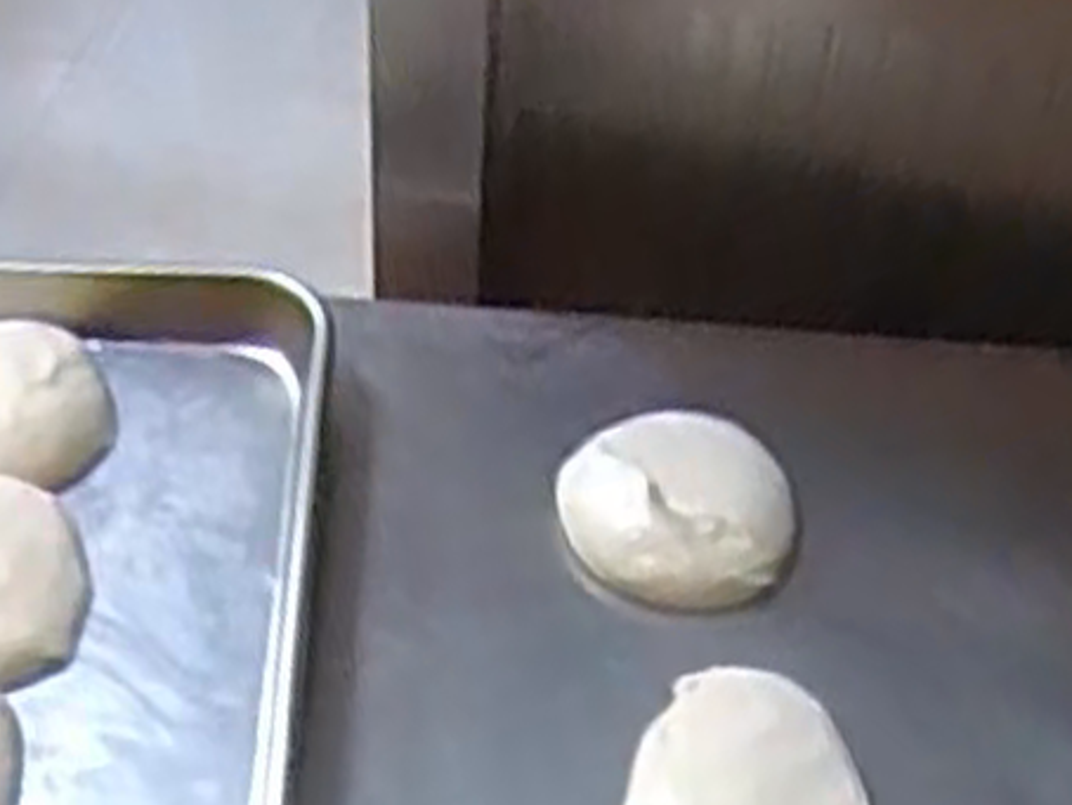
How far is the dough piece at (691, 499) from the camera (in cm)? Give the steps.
Opposite edges: (556, 511), (796, 511)
Physical span ≈ 8.3 cm
Span in the image = 796 − 556 = 240 px
Focal length ≈ 1910 px
Depth = focal length × physical span / span in the image = 1910 × 8.3 / 240 = 66.1 cm
